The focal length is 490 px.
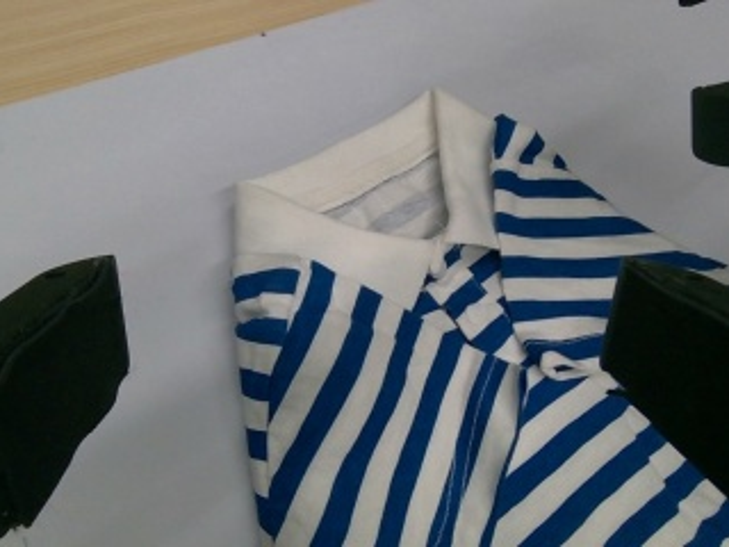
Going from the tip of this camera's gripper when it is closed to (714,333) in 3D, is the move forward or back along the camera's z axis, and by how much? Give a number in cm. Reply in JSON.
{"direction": "back", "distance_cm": 3.9}

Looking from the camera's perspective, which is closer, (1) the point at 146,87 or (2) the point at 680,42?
(1) the point at 146,87

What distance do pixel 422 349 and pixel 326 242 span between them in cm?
5.3

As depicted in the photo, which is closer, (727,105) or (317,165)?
(727,105)

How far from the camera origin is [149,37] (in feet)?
0.803

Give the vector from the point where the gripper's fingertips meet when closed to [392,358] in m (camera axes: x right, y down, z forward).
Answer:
(0.007, 0.024, 0.062)

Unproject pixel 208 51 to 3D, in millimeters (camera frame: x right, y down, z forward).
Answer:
(-73, -104, 226)

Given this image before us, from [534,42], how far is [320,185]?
179 mm

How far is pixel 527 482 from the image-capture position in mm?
183

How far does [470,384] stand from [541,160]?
0.364 ft

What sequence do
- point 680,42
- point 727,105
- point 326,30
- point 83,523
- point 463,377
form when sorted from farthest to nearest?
point 680,42 > point 326,30 > point 463,377 > point 83,523 > point 727,105

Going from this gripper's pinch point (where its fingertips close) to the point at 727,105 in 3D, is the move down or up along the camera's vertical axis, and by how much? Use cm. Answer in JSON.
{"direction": "up", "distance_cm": 4.4}

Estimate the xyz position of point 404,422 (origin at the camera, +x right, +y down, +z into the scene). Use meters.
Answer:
(0.013, 0.051, 0.171)

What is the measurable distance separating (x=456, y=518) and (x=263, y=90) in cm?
19.3

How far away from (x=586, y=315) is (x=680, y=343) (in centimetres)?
14.3

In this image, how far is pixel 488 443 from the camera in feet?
0.573

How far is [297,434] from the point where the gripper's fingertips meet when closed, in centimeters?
6.7

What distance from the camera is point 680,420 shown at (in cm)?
8.0

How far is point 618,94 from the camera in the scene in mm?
296

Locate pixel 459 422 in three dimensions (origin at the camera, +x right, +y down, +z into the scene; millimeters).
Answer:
(34, 54, 181)

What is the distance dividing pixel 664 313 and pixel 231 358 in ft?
0.435

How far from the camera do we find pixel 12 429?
59 mm

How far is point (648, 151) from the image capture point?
0.925 feet

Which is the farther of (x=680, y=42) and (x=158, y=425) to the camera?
(x=680, y=42)

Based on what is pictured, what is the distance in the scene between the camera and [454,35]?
277 millimetres

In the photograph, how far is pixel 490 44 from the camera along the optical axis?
28.3 cm

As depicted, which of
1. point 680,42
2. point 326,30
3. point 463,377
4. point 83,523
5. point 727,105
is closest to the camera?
point 727,105
